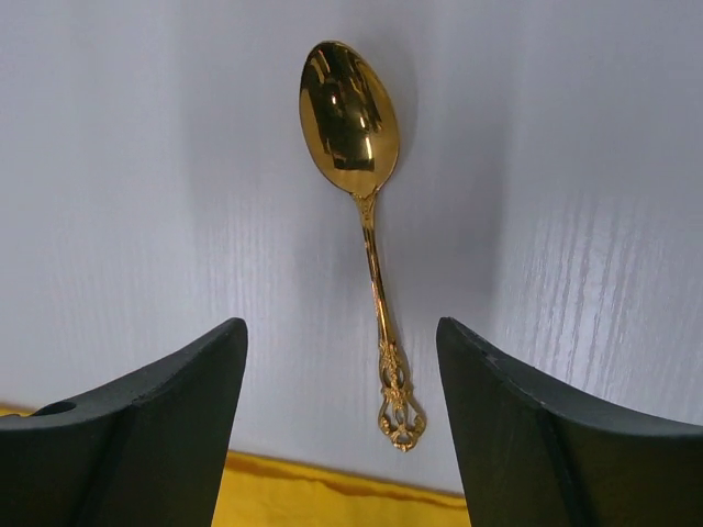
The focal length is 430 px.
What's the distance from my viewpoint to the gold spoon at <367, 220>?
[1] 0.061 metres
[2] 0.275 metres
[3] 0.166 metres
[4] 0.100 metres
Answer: [3] 0.166 metres
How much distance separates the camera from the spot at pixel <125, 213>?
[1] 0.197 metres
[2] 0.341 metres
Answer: [1] 0.197 metres
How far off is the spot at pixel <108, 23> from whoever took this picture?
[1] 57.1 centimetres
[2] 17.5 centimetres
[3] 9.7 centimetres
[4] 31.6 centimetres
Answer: [2] 17.5 centimetres
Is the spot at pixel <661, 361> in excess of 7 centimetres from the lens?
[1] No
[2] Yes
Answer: [2] Yes
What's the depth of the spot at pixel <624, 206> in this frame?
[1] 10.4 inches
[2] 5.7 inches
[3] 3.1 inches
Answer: [2] 5.7 inches
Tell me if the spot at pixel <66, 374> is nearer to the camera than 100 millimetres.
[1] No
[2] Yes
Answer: [1] No
